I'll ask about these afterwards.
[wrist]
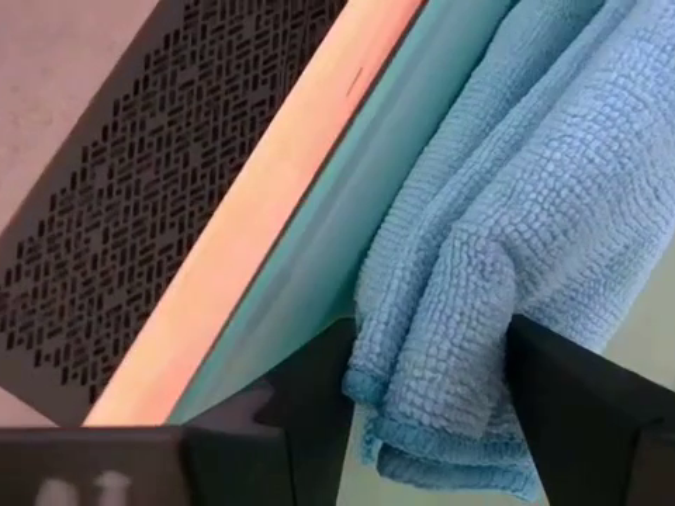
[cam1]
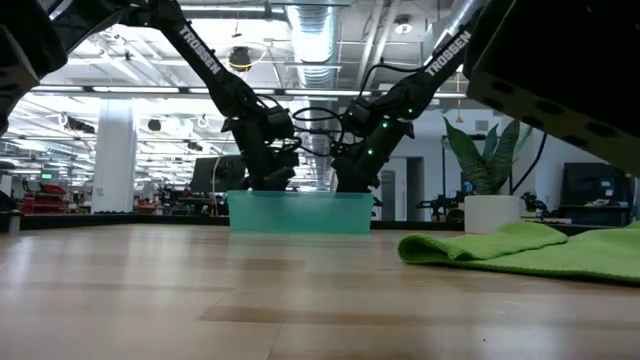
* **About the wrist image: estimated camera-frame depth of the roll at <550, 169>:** 9.2 cm
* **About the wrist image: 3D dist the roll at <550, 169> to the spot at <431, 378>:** 5.1 cm
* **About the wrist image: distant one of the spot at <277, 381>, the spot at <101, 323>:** The spot at <101, 323>
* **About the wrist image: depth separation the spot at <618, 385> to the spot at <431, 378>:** 2.5 cm
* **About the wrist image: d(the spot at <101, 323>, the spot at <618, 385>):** 42.9 cm
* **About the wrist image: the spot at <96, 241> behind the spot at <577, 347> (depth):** 35.0 cm
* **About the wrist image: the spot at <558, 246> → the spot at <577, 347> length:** 2.2 cm
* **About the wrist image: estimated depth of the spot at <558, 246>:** 9.1 cm
